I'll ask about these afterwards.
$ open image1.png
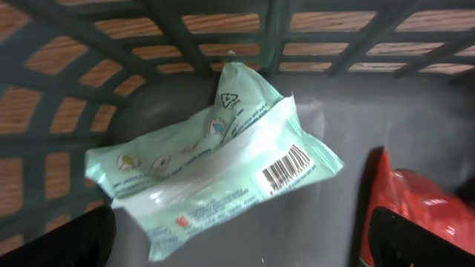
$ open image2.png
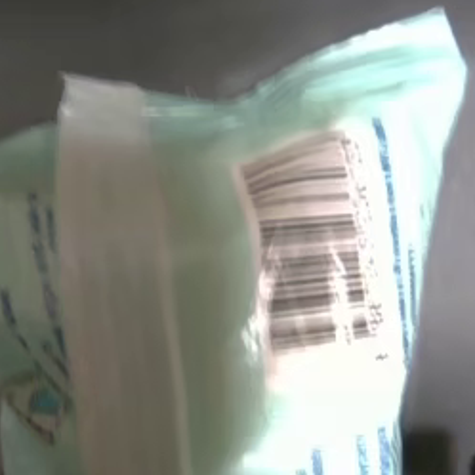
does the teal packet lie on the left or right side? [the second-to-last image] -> Left.
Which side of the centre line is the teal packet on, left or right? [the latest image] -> Left.
